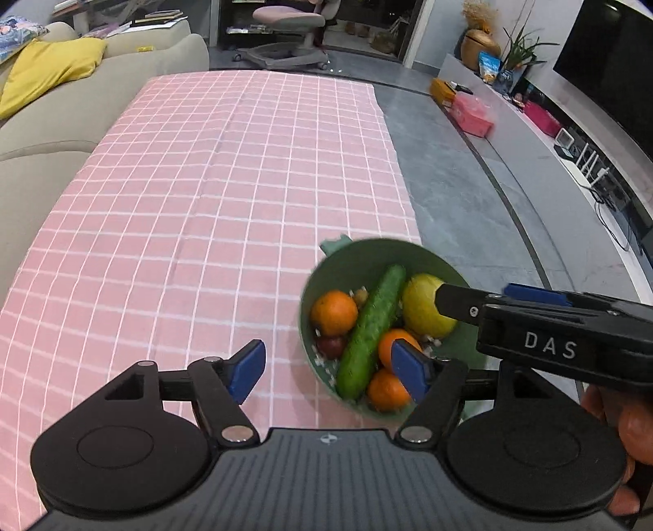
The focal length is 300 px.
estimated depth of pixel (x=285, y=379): 306 mm
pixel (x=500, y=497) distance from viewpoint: 37 mm
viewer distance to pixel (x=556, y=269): 1119 mm
